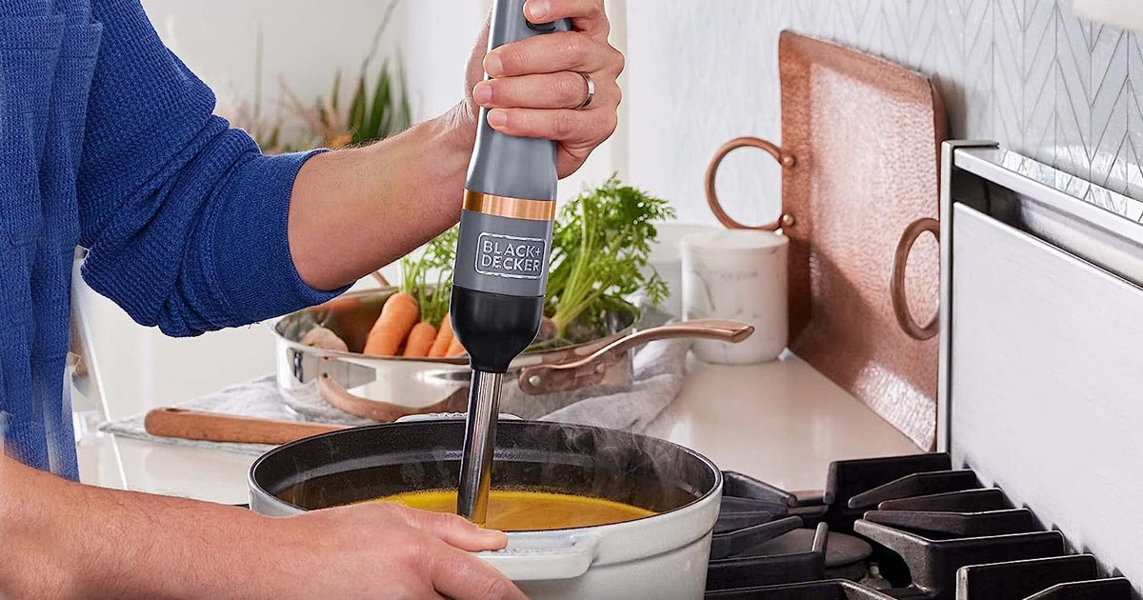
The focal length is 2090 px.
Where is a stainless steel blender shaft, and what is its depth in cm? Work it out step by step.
Location: (479, 446)
Edges: (471, 520), (487, 372)
Apparent size = sqrt((487 - 471)**2 + (520 - 372)**2) = 149 px
True size ~ 8.3 cm
Depth = focal length * true size / apparent size = 2090 * 8.3 / 149 = 116.4 cm
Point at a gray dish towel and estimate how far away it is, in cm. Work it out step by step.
Location: (566, 408)
Edges: (99, 427), (680, 385)
Apparent size = sqrt((680 - 99)**2 + (427 - 385)**2) = 583 px
True size ~ 47.5 cm
Depth = focal length * true size / apparent size = 2090 * 47.5 / 583 = 170.3 cm
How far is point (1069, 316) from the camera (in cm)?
133.2
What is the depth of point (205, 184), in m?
1.404
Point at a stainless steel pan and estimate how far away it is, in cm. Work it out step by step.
Location: (452, 373)
Edges: (278, 367), (751, 330)
Apparent size = sqrt((751 - 278)**2 + (367 - 330)**2) = 474 px
True size ~ 37.6 cm
Depth = focal length * true size / apparent size = 2090 * 37.6 / 474 = 165.8 cm
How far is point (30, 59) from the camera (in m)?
1.260
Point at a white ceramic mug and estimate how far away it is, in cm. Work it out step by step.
Location: (737, 290)
Edges: (724, 230), (753, 362)
Apparent size = sqrt((753 - 724)**2 + (362 - 230)**2) = 135 px
True size ~ 11.9 cm
Depth = focal length * true size / apparent size = 2090 * 11.9 / 135 = 184.2 cm
